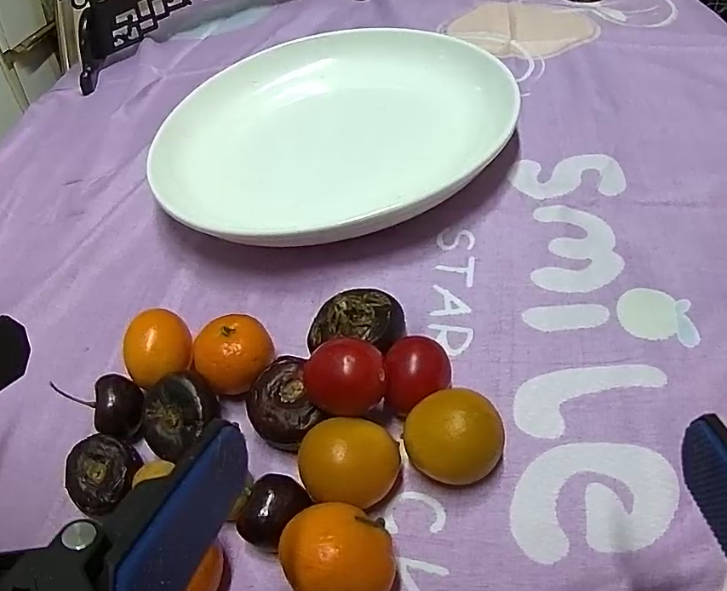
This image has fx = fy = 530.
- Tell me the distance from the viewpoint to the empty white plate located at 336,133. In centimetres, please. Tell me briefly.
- About 35.9 cm from the camera.
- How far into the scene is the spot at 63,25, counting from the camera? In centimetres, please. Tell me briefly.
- It's about 125.5 cm away.
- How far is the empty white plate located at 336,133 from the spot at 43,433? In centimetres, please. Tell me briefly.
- 27.2 cm or so.
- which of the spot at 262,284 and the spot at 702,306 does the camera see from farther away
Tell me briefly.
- The spot at 262,284 is the farther one.
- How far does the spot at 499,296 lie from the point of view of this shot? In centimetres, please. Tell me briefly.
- Roughly 24.8 cm from the viewpoint.
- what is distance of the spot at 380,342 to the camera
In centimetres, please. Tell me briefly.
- About 22.1 cm.
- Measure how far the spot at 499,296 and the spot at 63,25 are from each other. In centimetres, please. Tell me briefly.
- About 163.9 cm apart.
